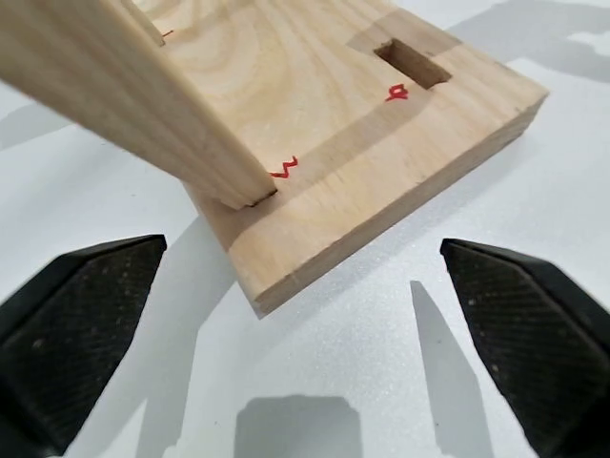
Input: Estimate the real-world distance between the surface at <36, 236> and the surface at <556, 116>. [cm]
Output: ~28.7 cm
Input: The surface at <178, 23> nearer to the lens than the surface at <556, 116>? True or false?
Output: false
Input: The surface at <331, 344> — depth (cm)?
Output: That's 11.7 cm.
Input: Is the surface at <78, 193> farther from the camera than the surface at <309, 410>, or is it the other way around?
Output: The more distant is the surface at <78, 193>.
Input: Okay, the surface at <574, 319> versus the surface at <36, 236>: which one's closer to the camera?
Output: The surface at <574, 319> is closest.
